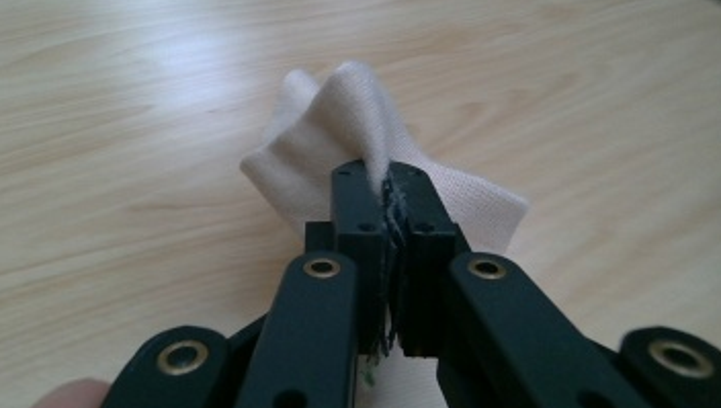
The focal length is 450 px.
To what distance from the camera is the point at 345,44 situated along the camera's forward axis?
27.2 centimetres

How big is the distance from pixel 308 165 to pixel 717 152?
0.264 metres

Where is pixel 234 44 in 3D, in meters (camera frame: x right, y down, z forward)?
(-0.074, -0.093, 0.252)

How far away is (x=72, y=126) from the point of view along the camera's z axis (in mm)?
193

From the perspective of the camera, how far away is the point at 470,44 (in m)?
0.299

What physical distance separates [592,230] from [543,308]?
16.8 centimetres

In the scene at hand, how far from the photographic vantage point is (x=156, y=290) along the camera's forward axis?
0.155 meters

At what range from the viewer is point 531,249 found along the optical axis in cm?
19.9

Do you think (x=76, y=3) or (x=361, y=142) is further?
(x=76, y=3)

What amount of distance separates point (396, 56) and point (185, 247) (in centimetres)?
17.6

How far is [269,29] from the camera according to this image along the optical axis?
26.7 centimetres

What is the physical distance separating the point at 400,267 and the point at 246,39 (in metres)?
0.215

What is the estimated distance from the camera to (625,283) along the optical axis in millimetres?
198

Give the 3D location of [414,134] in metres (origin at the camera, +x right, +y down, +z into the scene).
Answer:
(0.028, -0.036, 0.232)

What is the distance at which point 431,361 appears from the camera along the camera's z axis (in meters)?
0.157

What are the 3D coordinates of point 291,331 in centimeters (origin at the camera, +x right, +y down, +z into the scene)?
(-1.0, 1.7, 6.1)

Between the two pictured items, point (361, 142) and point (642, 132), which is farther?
point (642, 132)

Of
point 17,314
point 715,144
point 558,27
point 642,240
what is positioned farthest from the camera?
point 558,27

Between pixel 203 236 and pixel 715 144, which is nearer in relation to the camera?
pixel 203 236

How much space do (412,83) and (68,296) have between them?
0.200 meters

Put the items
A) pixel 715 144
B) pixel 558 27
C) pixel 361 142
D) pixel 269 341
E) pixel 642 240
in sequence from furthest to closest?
pixel 558 27, pixel 715 144, pixel 642 240, pixel 361 142, pixel 269 341

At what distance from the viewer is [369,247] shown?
0.083 metres

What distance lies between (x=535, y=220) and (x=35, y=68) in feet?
0.837
